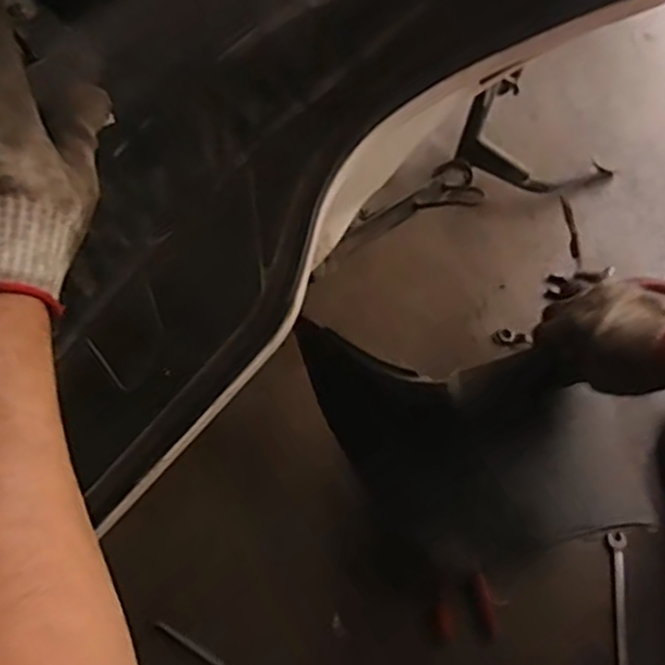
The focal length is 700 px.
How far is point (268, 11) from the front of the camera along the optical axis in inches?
16.91

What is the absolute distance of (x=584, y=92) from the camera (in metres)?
1.035

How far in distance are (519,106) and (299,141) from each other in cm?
60.4

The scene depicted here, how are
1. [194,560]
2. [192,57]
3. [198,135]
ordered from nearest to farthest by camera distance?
[192,57]
[198,135]
[194,560]

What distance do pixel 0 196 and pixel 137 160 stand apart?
0.135 meters

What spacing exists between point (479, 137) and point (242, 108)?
47.9 centimetres

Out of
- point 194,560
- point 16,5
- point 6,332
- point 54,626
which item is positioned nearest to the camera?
point 54,626

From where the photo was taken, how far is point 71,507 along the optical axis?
286 mm

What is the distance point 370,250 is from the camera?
875 millimetres

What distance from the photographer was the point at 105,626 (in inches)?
10.63

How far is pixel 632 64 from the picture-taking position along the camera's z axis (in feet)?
3.476

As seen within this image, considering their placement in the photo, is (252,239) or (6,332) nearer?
(6,332)

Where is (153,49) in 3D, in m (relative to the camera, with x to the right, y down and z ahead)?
(-0.103, -0.164, 0.403)

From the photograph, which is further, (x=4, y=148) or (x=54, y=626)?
(x=4, y=148)

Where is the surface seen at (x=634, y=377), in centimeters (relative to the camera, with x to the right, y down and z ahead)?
(23.5, 3.5, 53.4)

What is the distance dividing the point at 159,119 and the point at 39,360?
19.4 cm

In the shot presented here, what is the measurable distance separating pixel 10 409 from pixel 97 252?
0.206 m

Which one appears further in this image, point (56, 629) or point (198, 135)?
point (198, 135)

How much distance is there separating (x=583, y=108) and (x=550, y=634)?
28.72 inches

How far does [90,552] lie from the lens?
0.283 metres

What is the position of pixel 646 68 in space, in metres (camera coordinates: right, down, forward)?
(0.485, -0.407, 1.048)

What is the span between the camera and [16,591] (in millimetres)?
249

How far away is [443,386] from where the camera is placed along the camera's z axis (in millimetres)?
602
